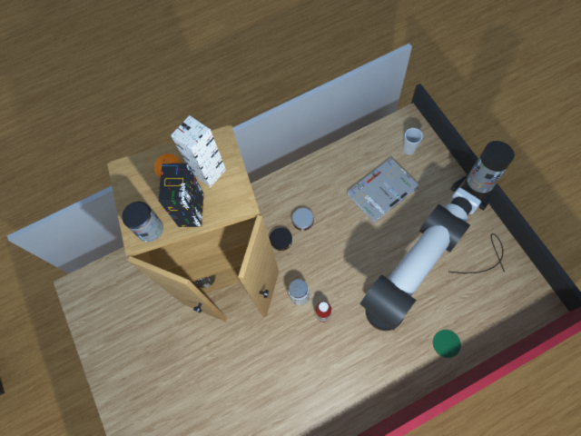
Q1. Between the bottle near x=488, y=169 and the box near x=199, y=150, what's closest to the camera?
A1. the box

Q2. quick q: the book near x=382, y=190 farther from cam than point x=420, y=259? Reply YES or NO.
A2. YES

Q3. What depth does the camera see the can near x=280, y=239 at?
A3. 1.87 meters

